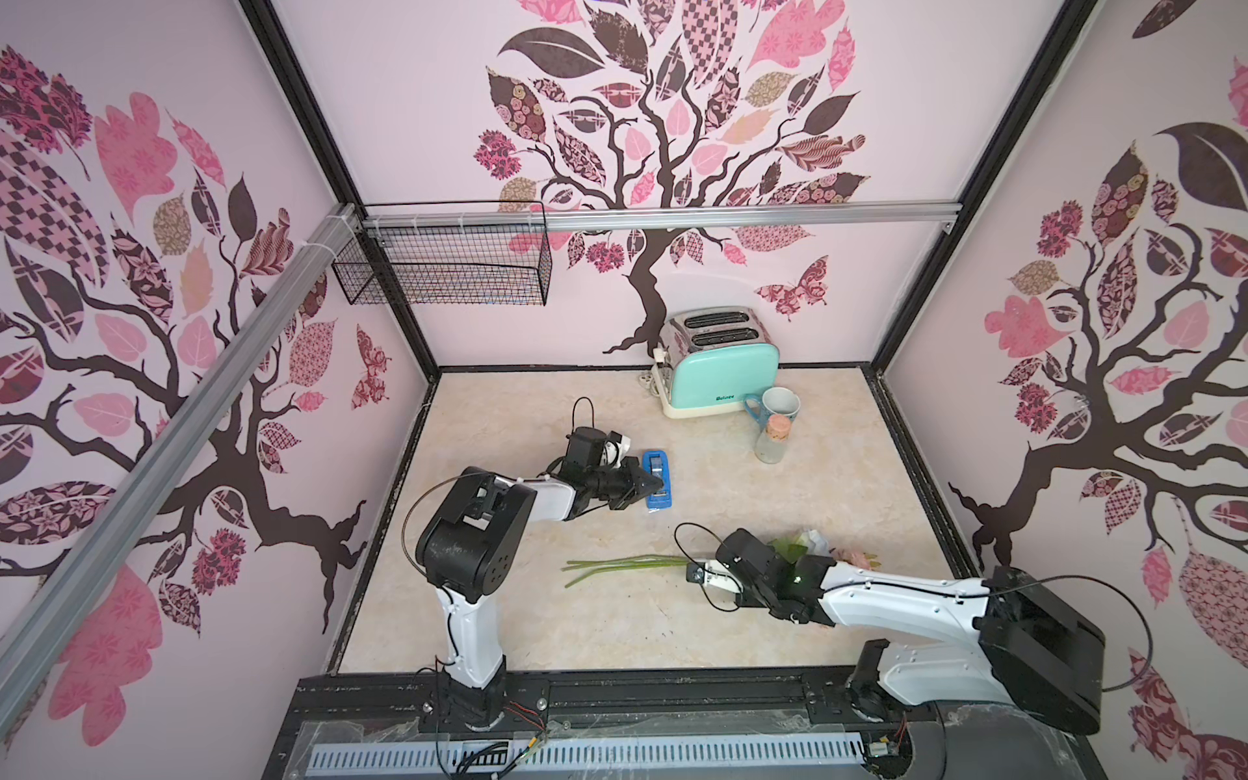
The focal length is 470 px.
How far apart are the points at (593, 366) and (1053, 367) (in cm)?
94.2
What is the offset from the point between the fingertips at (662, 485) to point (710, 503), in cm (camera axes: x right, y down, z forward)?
10.3, 4.4, 4.7
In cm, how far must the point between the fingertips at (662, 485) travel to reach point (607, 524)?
13.9
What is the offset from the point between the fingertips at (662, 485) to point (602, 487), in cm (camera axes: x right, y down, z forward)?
-11.4, -1.2, -9.4
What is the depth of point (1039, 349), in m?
0.789
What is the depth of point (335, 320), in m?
0.880
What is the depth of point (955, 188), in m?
0.936
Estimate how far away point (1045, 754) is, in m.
0.715
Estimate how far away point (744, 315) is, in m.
1.093
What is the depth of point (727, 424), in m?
1.117
